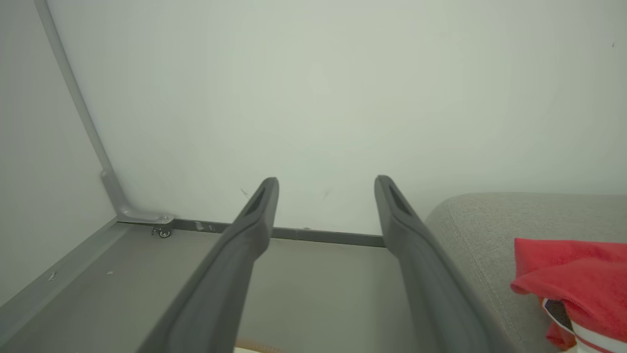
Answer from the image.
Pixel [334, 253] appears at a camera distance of 828 millimetres.
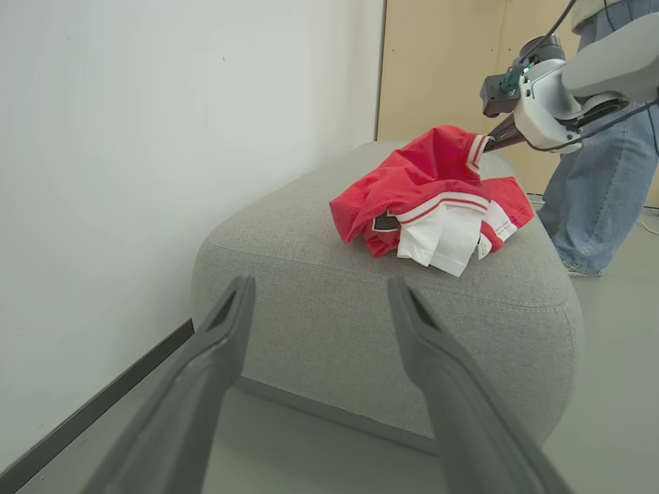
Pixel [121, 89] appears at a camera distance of 569 millimetres.
